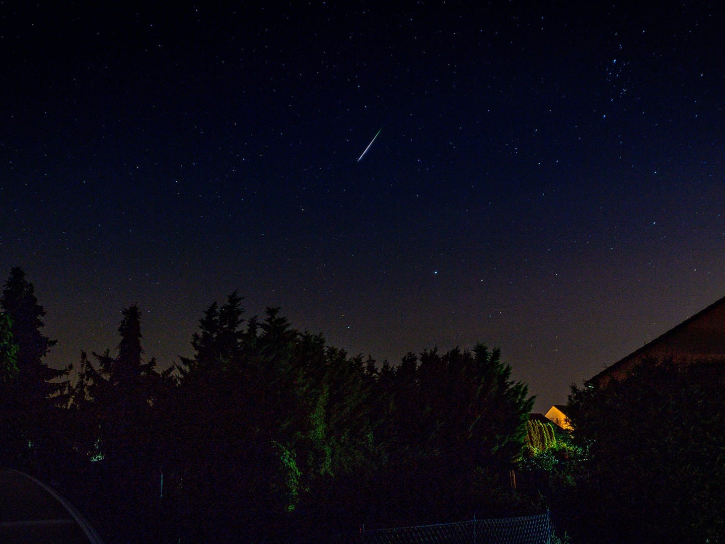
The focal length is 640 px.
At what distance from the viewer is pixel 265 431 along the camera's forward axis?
1295 centimetres

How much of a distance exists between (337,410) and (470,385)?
7.95 meters

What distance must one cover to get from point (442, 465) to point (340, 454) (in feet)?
43.9

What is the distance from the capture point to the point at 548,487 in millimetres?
13389

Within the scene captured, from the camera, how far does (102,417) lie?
74.6 feet

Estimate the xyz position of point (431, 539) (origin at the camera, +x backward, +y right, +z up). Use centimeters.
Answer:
(-863, 94, -363)

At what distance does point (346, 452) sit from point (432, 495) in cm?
1692

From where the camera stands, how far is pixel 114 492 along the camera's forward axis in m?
16.4

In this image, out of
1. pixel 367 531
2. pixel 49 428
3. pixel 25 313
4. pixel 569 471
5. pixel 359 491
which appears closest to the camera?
pixel 367 531

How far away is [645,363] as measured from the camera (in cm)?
1239

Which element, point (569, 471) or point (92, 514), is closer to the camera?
point (569, 471)

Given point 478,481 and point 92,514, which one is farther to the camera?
point 92,514

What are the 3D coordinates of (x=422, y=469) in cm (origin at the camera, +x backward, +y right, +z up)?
(-1140, 108, -354)

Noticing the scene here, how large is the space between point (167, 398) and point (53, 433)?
520 inches

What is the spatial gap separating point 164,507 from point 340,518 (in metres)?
4.74

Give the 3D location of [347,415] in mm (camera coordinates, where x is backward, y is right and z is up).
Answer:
(-29983, -703, -6734)

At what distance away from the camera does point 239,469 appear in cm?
1212

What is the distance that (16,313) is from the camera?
38.5 meters

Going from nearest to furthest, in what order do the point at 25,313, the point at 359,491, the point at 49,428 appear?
the point at 359,491, the point at 49,428, the point at 25,313

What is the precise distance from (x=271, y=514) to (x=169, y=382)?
5.31 m

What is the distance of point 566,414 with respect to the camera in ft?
42.8

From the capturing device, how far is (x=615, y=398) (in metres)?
11.8

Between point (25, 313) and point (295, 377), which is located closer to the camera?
point (295, 377)
